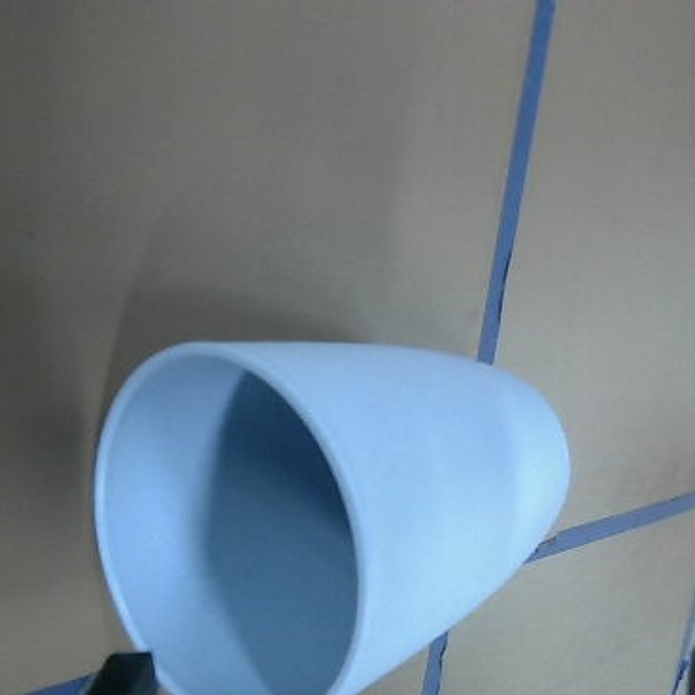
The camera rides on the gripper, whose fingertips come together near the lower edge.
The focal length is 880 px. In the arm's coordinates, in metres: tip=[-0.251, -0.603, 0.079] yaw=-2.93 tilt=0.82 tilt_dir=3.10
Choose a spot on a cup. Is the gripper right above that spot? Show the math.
Cup: at (310, 505)
Going straight down, the gripper lands at: (382, 643)
Gap right in the picture ≈ 0.042 m, ignoring height (the point only appears left of the landing spot because of the viewpoint)
Gap up in the picture ≈ -0.008 m, ignoring height (the point only appears above the landing spot because of the viewpoint)
Picture right, in the arm's axes = (cos(yaw), sin(yaw)) = (cos(-2.93), sin(-2.93)) = (-0.978, -0.210)
Picture up, in the arm's axes = (-sin(yaw), cos(yaw)) = (0.210, -0.978)
Move = gap right · picture right + gap up · picture up = 0.042 · (-0.978, -0.210) + (-0.008) · (0.210, -0.978) = (-0.043, -0.001) m
Target = tip + move = (-0.251, -0.603) + (-0.043, -0.001) = (-0.294, -0.604) m
Length of the move = √((-0.043)² + (-0.001)²) = 0.043 m
Lined up (within 0.02 m)? 0.043 ≥ 0.02, so no
